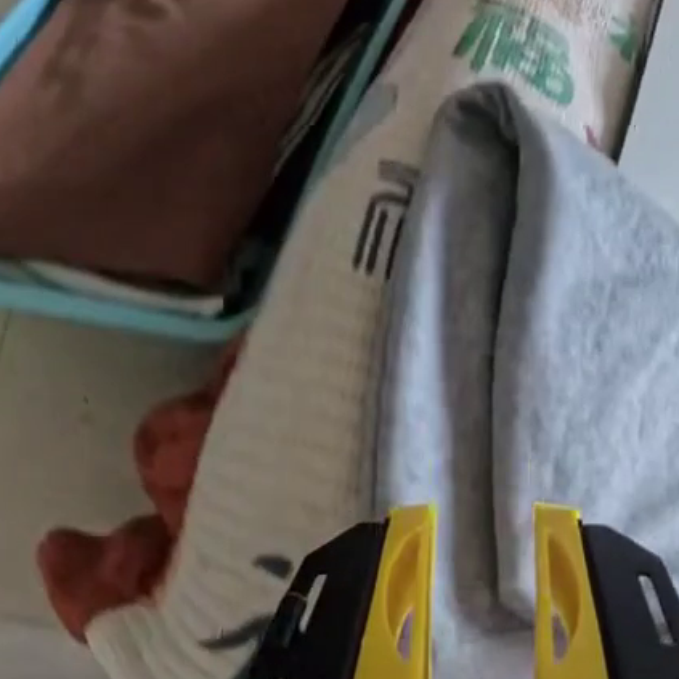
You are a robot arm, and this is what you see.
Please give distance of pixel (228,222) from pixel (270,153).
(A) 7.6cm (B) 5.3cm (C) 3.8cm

A

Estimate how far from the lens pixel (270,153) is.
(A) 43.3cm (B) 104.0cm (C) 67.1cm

A

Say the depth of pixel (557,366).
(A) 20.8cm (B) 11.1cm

A

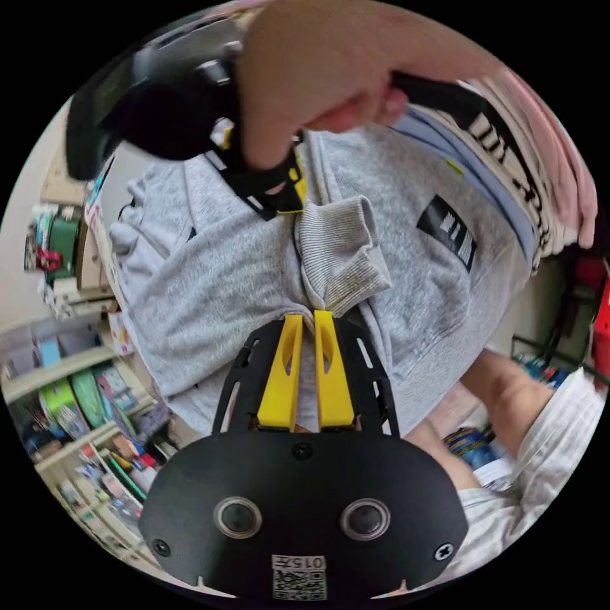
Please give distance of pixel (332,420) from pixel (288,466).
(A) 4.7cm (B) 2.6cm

B

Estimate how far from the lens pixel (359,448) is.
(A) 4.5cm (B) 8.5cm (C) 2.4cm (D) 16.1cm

A

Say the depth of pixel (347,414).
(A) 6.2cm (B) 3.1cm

A

